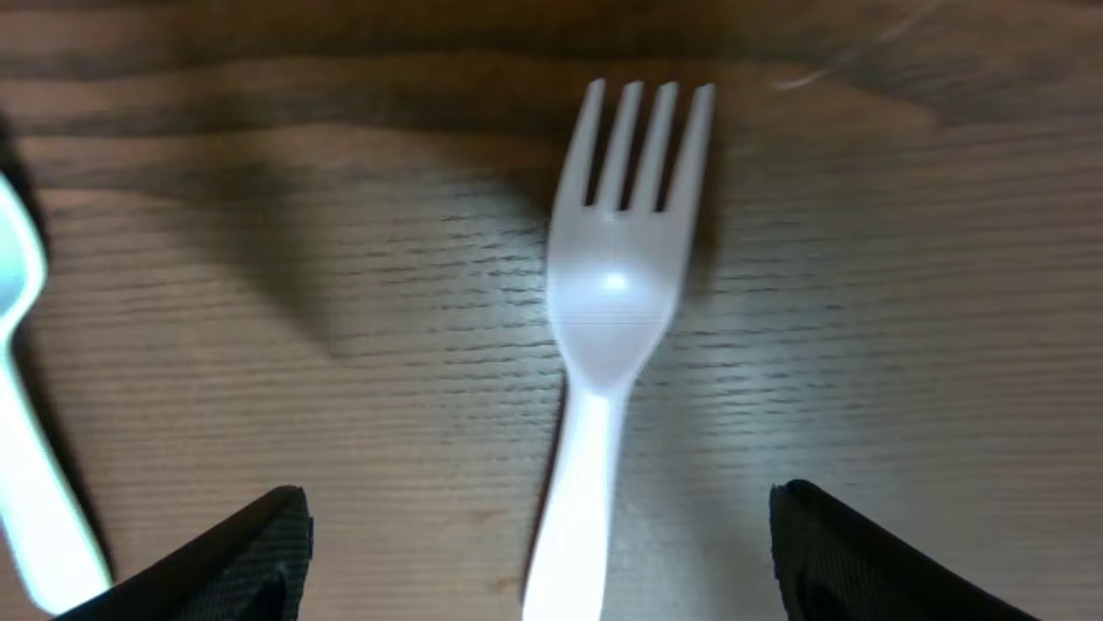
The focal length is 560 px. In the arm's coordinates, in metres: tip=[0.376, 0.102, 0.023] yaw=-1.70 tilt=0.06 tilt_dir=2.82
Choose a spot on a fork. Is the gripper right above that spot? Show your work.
Fork: at (617, 250)
Going straight down, the gripper lands at: (553, 386)
Offset right in the picture ≈ 0.012 m
Offset up in the picture ≈ 0.033 m
Picture right, in the arm's axes = (cos(yaw), sin(yaw)) = (cos(-1.70), sin(-1.70)) = (-0.129, -0.992)
Picture up, in the arm's axes = (-sin(yaw), cos(yaw)) = (0.992, -0.129)
Move = offset right × picture right + offset up × picture up = 0.012 × (-0.129, -0.992) + 0.033 × (0.992, -0.129) = (0.031, -0.016) m
Goal = tip + move = (0.376, 0.102) + (0.031, -0.016) = (0.407, 0.086) m
Length of the move = √(0.031² + (-0.016)²) = 0.035 m
Lined up (within 0.02 m)? 0.035 ≥ 0.02, so no
